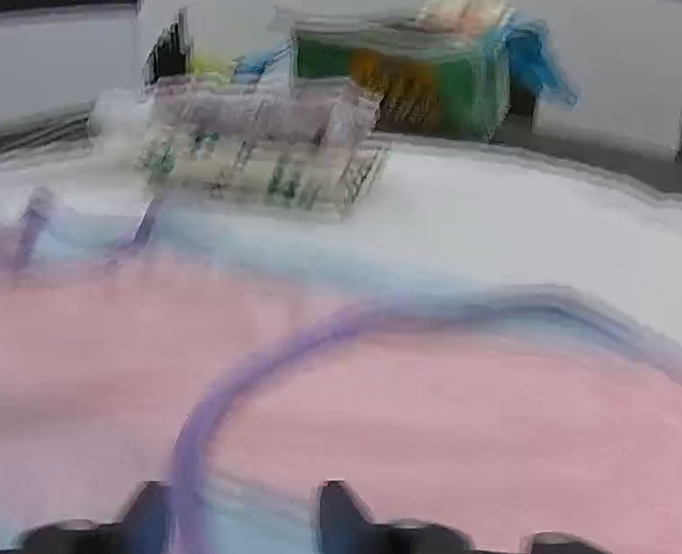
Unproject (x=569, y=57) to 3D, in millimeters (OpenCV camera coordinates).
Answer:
(938, -885, 2460)

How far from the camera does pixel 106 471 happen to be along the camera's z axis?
8.53 inches

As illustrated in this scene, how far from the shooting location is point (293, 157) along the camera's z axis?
0.51 meters

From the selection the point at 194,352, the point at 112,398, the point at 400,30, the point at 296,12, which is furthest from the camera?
the point at 296,12

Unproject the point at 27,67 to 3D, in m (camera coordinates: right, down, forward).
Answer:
(-1.153, -0.820, 2.212)

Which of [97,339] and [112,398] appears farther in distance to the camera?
[97,339]

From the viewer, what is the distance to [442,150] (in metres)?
0.77

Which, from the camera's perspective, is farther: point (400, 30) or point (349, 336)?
point (400, 30)

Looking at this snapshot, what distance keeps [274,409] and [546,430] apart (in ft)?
0.37

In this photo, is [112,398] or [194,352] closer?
[112,398]

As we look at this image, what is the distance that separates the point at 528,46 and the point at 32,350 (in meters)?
0.77

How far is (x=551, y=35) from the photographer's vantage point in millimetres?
2470

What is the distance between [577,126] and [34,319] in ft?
8.40

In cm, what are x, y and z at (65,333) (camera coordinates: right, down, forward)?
(-13.6, 2.7, 30.7)

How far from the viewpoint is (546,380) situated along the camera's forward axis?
0.972 feet

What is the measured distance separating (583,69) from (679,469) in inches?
99.84

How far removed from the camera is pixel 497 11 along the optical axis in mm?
1877

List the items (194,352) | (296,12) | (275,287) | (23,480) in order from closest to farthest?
(23,480) → (194,352) → (275,287) → (296,12)

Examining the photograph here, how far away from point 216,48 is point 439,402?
122.46 inches

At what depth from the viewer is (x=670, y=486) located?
226 millimetres

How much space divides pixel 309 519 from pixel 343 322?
14.4 centimetres

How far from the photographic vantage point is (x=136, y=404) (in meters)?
0.26

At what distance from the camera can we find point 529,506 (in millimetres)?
214
